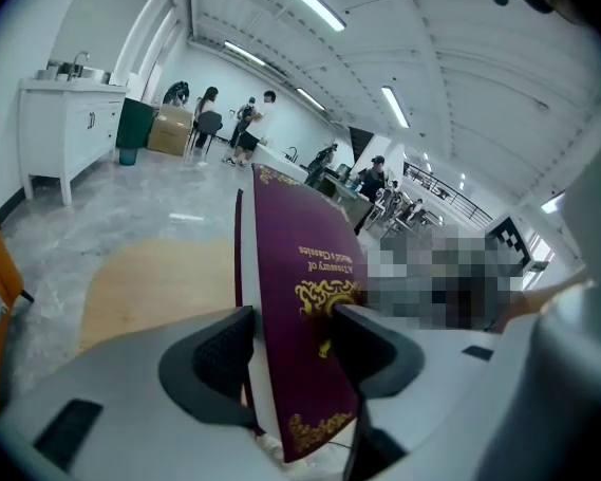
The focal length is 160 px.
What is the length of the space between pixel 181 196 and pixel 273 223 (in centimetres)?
163.6

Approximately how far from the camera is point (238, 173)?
2486 mm

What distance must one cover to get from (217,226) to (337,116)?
5.618 metres

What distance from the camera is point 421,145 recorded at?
294.9cm

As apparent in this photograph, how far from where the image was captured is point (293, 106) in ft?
13.437

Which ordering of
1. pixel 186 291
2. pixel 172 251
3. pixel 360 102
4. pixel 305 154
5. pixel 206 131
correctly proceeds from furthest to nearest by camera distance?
pixel 305 154 > pixel 360 102 > pixel 206 131 > pixel 172 251 > pixel 186 291

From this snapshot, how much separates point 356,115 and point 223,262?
556.1 cm

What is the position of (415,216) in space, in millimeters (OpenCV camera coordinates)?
(3117, -618, 3765)

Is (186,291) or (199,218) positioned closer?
(186,291)

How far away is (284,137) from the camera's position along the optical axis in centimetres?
473.3

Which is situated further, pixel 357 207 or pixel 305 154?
pixel 305 154

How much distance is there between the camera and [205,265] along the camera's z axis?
90.2cm

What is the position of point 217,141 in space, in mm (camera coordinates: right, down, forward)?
(-2499, -2975, 3906)

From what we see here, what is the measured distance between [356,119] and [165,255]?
19.191 ft

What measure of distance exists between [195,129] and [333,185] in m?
2.615

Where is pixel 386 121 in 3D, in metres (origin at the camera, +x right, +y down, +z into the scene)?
(2.346, -3.169, 3.346)

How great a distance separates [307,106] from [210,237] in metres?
5.415

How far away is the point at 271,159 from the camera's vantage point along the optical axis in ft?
7.625

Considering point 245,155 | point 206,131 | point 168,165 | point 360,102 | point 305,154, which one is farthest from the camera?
point 305,154

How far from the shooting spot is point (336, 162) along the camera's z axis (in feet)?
18.433

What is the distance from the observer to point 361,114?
12.436 feet

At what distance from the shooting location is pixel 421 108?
1.998 meters

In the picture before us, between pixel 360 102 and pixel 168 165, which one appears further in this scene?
pixel 360 102
